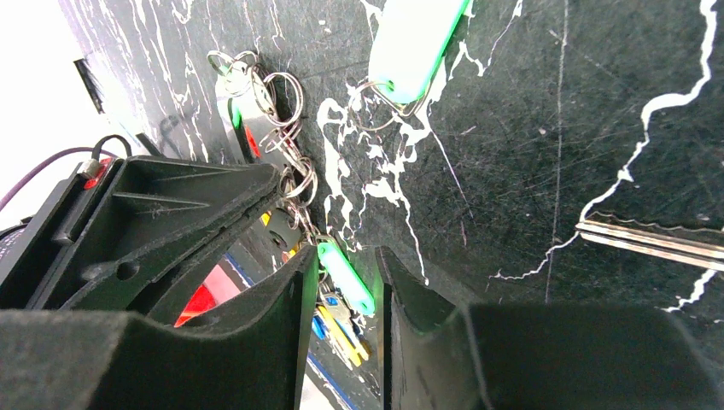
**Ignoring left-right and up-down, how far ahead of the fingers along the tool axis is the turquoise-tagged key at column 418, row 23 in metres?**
0.019 m in the pointing direction.

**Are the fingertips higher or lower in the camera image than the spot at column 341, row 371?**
The fingertips are higher in the camera image.

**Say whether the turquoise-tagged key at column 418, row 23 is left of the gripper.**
Nope.

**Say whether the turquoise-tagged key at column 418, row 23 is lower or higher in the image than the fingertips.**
In the image, the turquoise-tagged key at column 418, row 23 appears higher than the fingertips.

